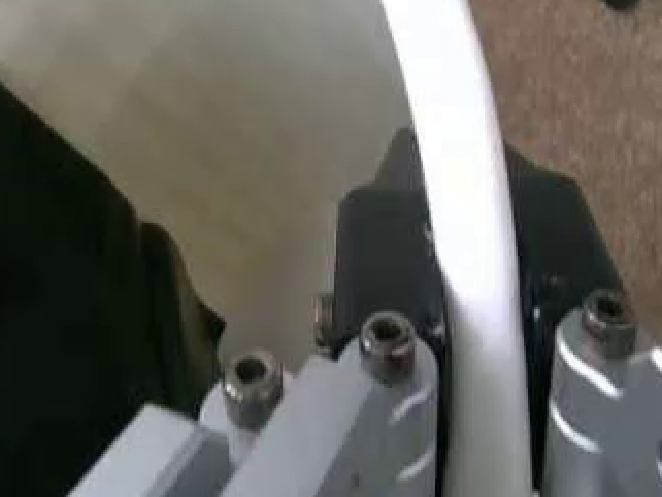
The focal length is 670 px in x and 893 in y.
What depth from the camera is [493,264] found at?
0.325 ft

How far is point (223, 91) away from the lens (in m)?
0.225

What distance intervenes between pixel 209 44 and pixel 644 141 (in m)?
0.232

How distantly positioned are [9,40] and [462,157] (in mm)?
165

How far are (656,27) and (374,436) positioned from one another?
1.060 ft

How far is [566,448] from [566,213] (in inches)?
1.18

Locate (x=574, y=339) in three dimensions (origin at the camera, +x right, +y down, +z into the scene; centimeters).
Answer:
(3.2, 0.9, 8.9)

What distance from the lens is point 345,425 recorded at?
0.246ft

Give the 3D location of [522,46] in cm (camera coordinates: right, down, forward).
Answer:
(10.8, -8.5, 36.7)

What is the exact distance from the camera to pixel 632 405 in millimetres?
82

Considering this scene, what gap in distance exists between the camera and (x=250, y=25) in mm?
200

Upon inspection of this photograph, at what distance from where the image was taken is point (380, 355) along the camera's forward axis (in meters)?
0.084

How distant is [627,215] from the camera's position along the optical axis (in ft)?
1.079

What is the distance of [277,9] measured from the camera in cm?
18.9

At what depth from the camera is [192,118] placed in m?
0.235

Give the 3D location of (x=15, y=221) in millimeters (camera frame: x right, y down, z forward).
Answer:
(-84, -6, 184)

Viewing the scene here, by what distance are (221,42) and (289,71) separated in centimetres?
2.2
